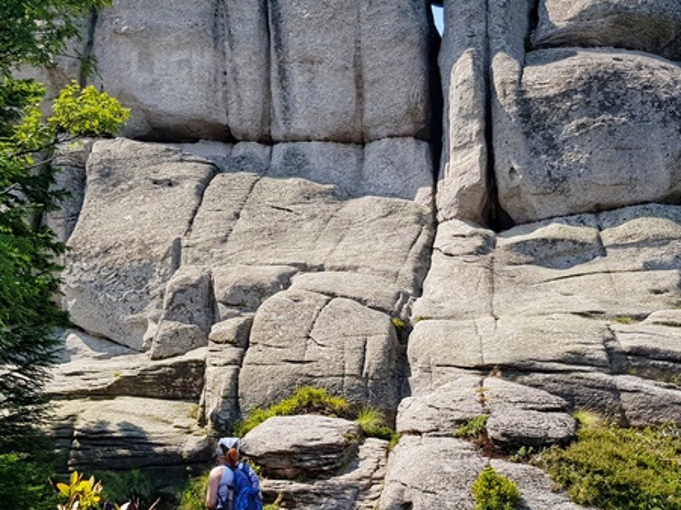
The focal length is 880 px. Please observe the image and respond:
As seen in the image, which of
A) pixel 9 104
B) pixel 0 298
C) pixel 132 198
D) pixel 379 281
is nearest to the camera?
pixel 0 298

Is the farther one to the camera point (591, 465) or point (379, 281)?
point (379, 281)

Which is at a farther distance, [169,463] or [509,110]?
[509,110]

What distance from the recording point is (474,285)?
18813 millimetres

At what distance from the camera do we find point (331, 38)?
24296 millimetres

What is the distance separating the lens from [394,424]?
631 inches

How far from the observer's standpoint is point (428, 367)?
53.1 feet

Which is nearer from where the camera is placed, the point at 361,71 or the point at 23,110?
the point at 23,110

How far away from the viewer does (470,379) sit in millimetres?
15103

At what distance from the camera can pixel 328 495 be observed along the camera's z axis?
43.5 ft

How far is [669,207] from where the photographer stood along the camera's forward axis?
20103 mm

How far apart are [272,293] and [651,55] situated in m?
11.8

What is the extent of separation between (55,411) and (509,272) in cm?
978

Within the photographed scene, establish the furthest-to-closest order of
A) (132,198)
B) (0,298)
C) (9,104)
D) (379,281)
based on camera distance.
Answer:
(132,198) > (379,281) > (9,104) > (0,298)

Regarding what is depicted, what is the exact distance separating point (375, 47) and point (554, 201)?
7.03 m

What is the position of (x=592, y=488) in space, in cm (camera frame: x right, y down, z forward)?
(354, 327, 1199)

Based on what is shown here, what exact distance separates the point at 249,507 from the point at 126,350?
35.9 feet

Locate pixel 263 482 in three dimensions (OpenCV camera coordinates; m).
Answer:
(-1.17, 3.53, 13.68)

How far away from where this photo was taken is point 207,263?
816 inches

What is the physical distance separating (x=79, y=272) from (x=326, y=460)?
1010cm

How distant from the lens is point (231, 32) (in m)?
24.8

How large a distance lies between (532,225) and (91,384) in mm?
10512

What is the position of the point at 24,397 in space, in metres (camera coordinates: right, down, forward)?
(-4.84, 2.21, 13.95)
